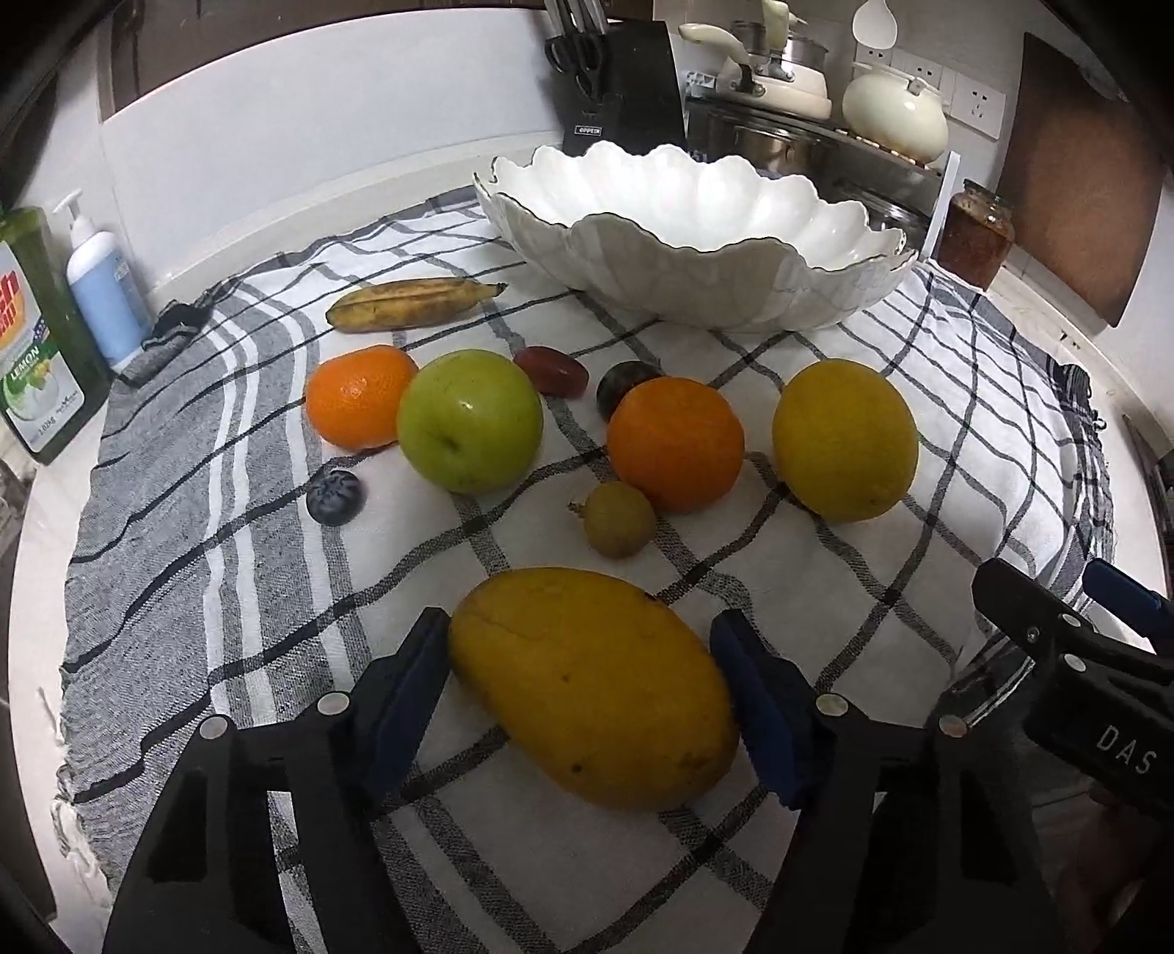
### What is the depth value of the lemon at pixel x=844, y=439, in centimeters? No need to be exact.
Approx. 12 centimeters.

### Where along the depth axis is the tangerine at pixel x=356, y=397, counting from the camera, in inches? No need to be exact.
Approx. 6 inches.

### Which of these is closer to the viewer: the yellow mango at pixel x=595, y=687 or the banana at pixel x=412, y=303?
The yellow mango.

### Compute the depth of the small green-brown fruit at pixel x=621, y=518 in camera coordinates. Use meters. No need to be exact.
Approx. 0.13 meters.

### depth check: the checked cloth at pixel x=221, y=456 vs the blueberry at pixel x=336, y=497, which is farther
The checked cloth.

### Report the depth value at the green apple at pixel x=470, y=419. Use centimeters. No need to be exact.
Approx. 13 centimeters.

